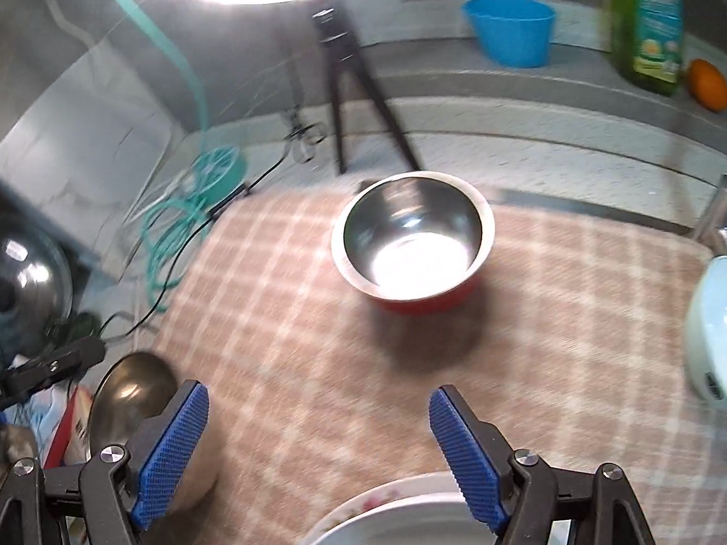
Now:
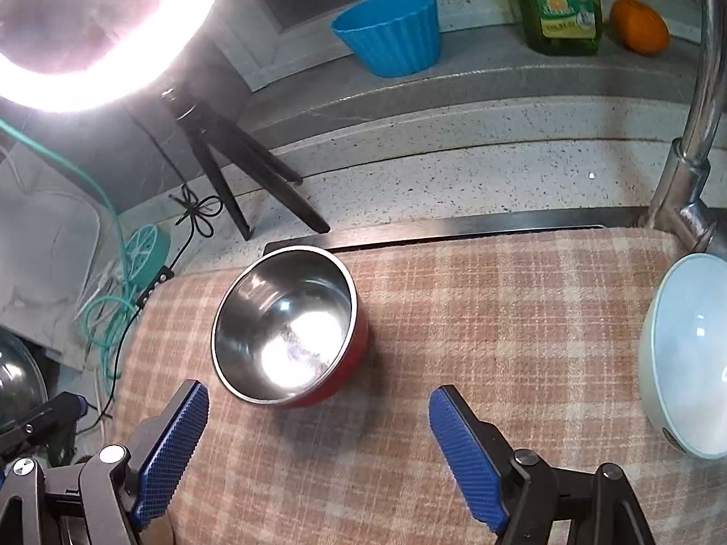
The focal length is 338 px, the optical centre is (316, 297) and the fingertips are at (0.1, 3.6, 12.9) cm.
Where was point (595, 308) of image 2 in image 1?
[652, 286]
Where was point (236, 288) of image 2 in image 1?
[368, 195]
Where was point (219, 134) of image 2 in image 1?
[359, 65]
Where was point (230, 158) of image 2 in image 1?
[363, 90]
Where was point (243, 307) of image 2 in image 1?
[368, 215]
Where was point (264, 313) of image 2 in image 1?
[387, 222]
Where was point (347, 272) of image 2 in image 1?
[481, 206]
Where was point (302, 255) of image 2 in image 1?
[434, 184]
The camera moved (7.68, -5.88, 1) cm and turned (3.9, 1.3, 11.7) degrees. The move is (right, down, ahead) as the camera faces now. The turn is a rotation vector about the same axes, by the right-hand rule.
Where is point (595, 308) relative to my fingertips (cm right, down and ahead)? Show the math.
In image 1: (652, 286)
Lens distortion: too large to triangulate
Depth by eye ≈ 16.7 cm
Right of the camera ≈ 18.5 cm
Down from the camera ≈ 0.7 cm
Offset = (right, down, depth) - fingertips = (18.5, 0.7, 16.7) - (0.1, 3.6, 12.9) = (18.4, -2.9, 3.8) cm
Is that point where the fingertips would close? no
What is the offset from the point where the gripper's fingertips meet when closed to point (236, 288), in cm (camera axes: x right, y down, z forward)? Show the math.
In image 1: (368, 195)
Lens distortion: small
With the camera's turn undone = (368, 195) rotated by (-3.9, -1.3, -11.7) degrees = (340, 212)
Shift in x = 340 - 236 = 104 px
Pixels from centre = 340 - 316 = 24 px
Depth = (focal length · move right - pixels from centre · move ahead) / shift = (338 · 7.68 - 24 · 1) / 104 = (2595.84 - 24) / 104 = 2571.84 / 104 = 24.7 cm
Right of the camera = (x - centre x) · depth / focal length = (236 - 316) · 24.7 / 338 = -5.8 cm
Down from the camera = (y - centre y) · depth / focal length = (288 - 297) · 24.7 / 338 = -0.7 cm
Offset = (right, down, depth) - fingertips = (-5.8, -0.7, 24.7) - (0.1, 3.6, 12.9) = (-5.9, -4.3, 11.8) cm
Is that point where the fingertips would close? no
